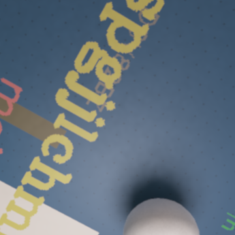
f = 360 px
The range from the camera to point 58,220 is 8.9 in.
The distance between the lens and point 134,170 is 8.6 in.
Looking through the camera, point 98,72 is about 7.9 in away.
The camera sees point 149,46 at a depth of 7.8 in.
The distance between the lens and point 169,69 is 7.9 in.
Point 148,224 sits 7.5 in from the camera.
